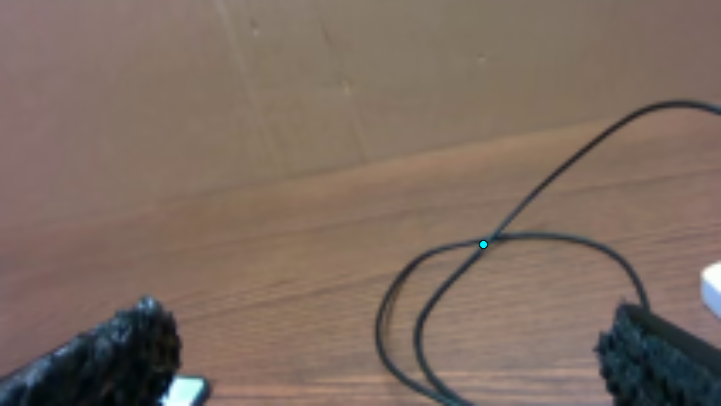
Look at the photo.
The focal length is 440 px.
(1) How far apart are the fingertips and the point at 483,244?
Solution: 0.333 m
